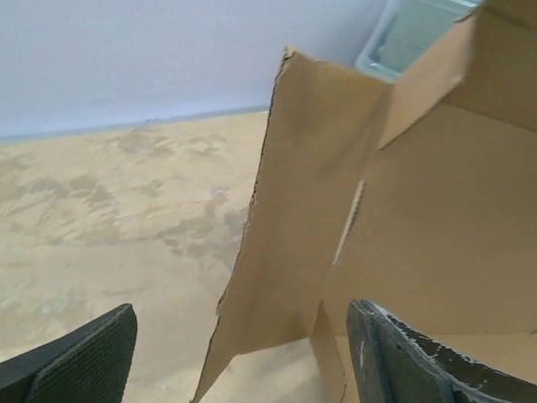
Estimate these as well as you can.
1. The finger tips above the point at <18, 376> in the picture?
yes
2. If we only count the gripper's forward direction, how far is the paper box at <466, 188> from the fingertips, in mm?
147
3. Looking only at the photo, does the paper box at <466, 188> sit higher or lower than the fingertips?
higher
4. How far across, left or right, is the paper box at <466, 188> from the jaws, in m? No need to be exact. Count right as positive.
0.15
